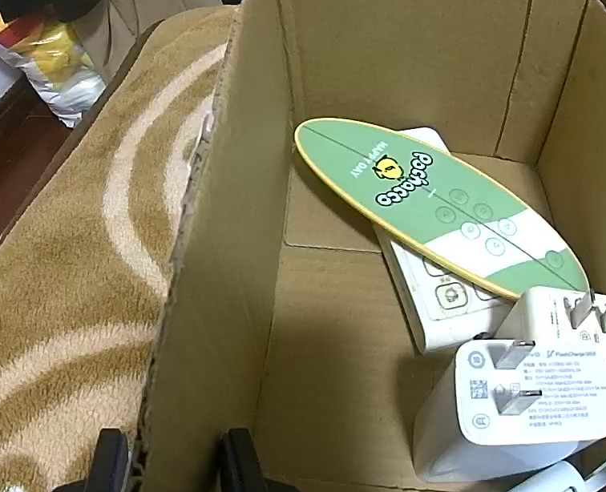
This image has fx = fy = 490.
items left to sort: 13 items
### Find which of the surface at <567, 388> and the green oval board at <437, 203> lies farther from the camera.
Comparing the green oval board at <437, 203> and the surface at <567, 388>, the more distant object is the green oval board at <437, 203>.

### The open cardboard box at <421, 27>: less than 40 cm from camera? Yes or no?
yes

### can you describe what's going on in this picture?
a cardboard box holds a few small items, including white plug-in chargers, a flat white thing and a green surfboard-shaped piece with a cartoon on it. the box is next to a fuzzy brown and cream patterned fabric. dark gripper tips poke in at the bottom edge.

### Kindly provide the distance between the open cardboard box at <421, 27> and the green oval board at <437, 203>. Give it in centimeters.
The open cardboard box at <421, 27> and the green oval board at <437, 203> sit about 7.6 cm from each other.

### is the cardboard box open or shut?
the cardboard box is open at the top.

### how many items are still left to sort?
13 items

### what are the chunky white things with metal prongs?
plug-in power chargers

